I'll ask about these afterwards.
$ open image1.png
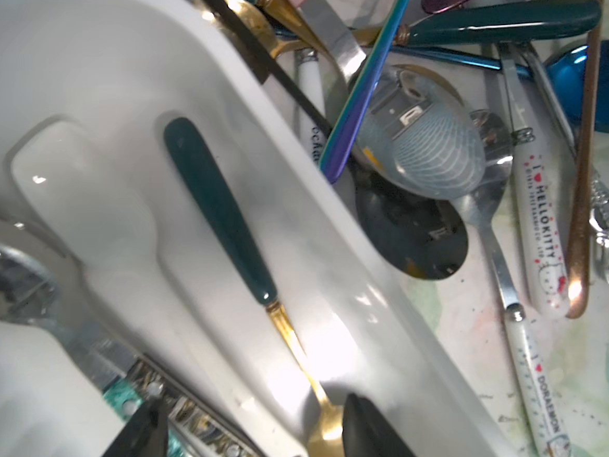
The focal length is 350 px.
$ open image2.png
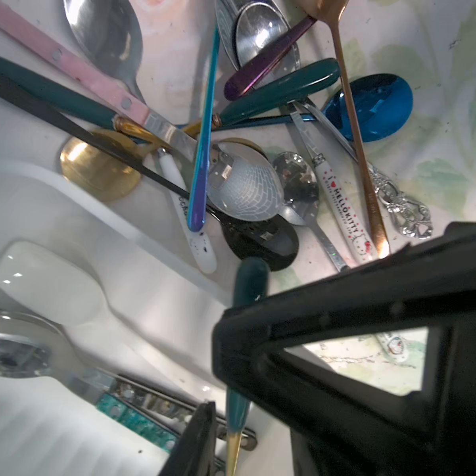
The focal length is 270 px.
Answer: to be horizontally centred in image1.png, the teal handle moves right.
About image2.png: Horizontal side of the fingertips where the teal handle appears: right
